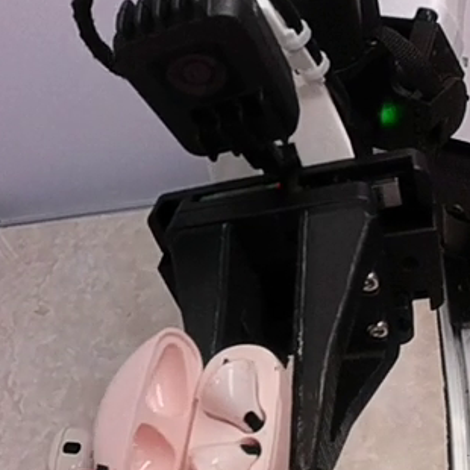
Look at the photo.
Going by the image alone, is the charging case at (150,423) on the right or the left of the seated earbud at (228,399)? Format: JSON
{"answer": "left"}
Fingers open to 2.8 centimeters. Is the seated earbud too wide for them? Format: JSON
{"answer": false}
